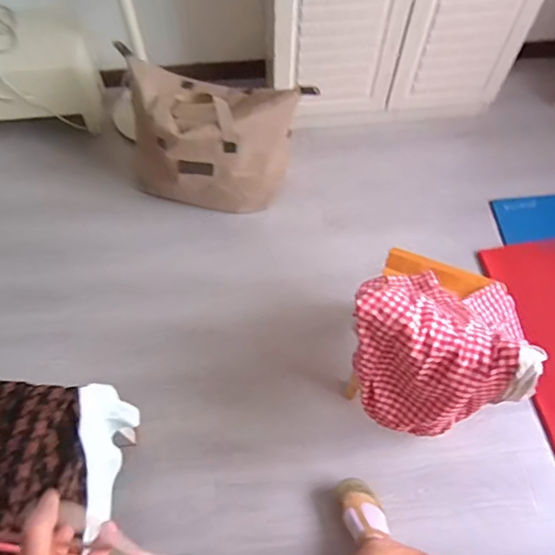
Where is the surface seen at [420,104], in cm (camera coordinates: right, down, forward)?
(48.5, -58.7, 173.8)

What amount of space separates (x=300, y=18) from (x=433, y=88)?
0.545 m

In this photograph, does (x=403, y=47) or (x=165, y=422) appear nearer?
(x=165, y=422)

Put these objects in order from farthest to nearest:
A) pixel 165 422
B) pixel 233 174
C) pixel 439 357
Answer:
1. pixel 233 174
2. pixel 165 422
3. pixel 439 357

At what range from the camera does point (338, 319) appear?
5.040 ft

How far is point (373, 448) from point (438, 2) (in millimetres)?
1232

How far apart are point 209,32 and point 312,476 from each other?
1454 millimetres

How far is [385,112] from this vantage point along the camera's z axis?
68.04 inches

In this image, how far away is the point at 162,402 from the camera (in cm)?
140.7

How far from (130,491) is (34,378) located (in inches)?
20.70

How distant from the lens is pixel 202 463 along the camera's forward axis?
1.309 m

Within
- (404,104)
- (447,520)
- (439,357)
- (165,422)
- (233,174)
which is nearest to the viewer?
(439,357)

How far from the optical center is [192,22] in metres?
1.706

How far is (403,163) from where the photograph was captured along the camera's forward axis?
1699 mm

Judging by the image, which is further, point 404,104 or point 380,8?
point 404,104

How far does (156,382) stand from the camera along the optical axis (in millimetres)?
1480

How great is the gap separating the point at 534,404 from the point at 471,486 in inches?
11.64

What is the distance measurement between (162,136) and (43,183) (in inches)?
27.03

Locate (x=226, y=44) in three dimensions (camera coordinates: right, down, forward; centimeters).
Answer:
(-18.0, -81.2, 176.9)

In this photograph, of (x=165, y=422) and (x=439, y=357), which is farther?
(x=165, y=422)

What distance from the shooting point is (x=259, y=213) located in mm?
1650

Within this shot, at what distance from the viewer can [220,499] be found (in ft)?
4.165

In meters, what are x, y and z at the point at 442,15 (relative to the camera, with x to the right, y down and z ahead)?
(0.471, -0.747, 1.465)
